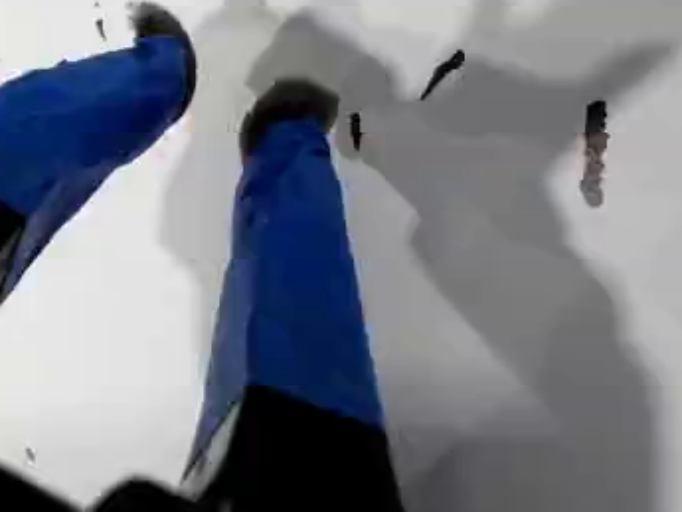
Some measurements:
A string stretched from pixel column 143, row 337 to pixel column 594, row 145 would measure 10.2 centimetres.
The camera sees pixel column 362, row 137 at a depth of 16.7 centimetres.
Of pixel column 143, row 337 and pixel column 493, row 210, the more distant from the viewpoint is pixel column 143, row 337.
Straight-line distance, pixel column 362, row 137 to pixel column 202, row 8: 3.8 centimetres.
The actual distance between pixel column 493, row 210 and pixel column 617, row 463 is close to 4.5 centimetres.
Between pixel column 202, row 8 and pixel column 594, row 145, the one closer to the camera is pixel column 594, row 145.
